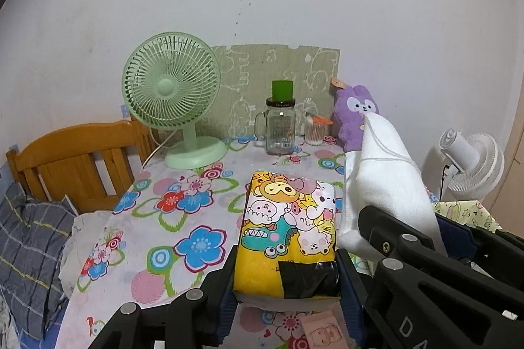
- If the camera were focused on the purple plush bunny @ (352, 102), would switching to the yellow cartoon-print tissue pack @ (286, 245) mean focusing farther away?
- No
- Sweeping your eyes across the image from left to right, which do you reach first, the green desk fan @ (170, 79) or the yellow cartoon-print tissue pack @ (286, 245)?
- The green desk fan
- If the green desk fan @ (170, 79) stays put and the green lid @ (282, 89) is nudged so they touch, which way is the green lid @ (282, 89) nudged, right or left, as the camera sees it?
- Left
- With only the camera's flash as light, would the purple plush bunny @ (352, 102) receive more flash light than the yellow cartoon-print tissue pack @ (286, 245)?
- No
